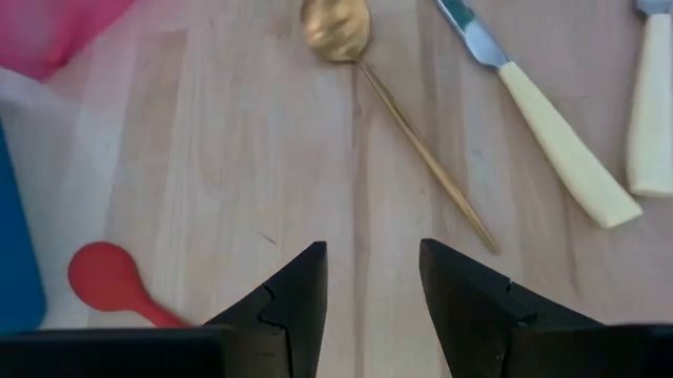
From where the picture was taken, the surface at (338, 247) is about 19.6 centimeters away.
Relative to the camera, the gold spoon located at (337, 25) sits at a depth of 22.4 centimeters.
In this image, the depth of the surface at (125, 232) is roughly 23.9 centimeters.
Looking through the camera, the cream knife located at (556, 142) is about 18.0 centimeters away.
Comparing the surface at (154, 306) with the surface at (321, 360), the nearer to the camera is the surface at (321, 360).
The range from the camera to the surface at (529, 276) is 16.8 centimeters.
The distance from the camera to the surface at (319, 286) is 8.5 centimeters.
